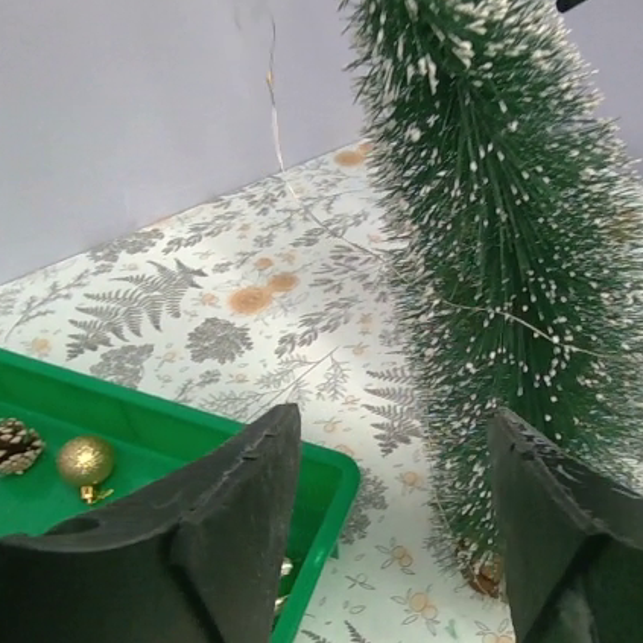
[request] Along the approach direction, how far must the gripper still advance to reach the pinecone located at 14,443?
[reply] 138 mm
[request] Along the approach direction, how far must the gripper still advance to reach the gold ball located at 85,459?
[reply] 127 mm
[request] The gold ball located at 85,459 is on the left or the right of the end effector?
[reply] left
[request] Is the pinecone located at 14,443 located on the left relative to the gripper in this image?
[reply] yes
